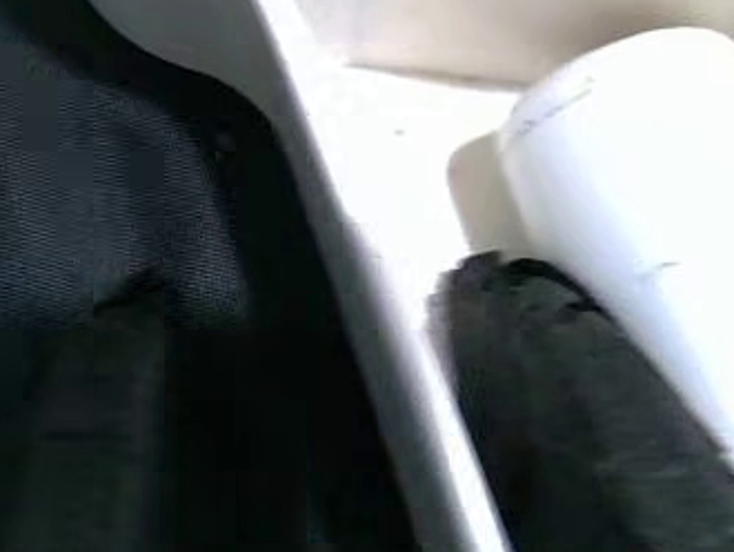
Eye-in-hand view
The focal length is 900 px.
Q: Along the viewing direction, how far away is the spot at (176,125)?
A: 113 millimetres
Q: what depth is the spot at (143,303) at
A: 85 millimetres
Q: Which of the spot at (606,417) and the spot at (417,10) is the camera farther from?
A: The spot at (417,10)
Q: From where this photo was taken, how far away is the spot at (468,519)?
A: 74 millimetres
Q: Let me know the depth of the spot at (477,388).
A: 90 millimetres
Q: Depth of the spot at (205,372) from the viewer?
A: 104 millimetres
